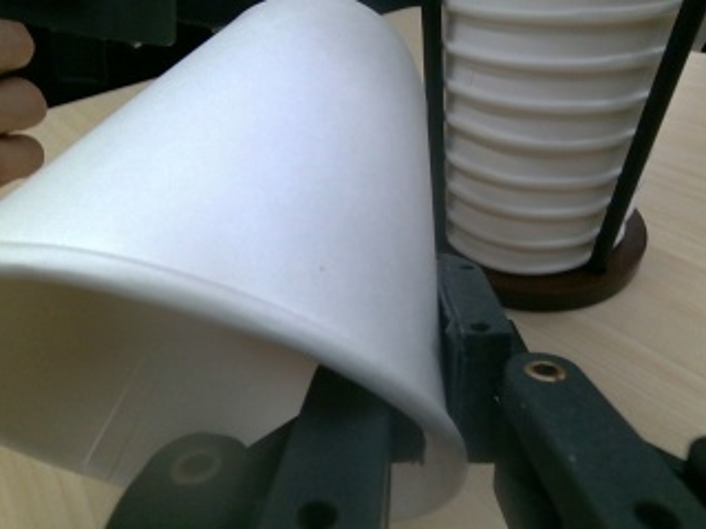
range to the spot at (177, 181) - 0.07 meters.
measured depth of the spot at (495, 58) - 0.14 meters.
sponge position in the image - Not found.
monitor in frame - No.
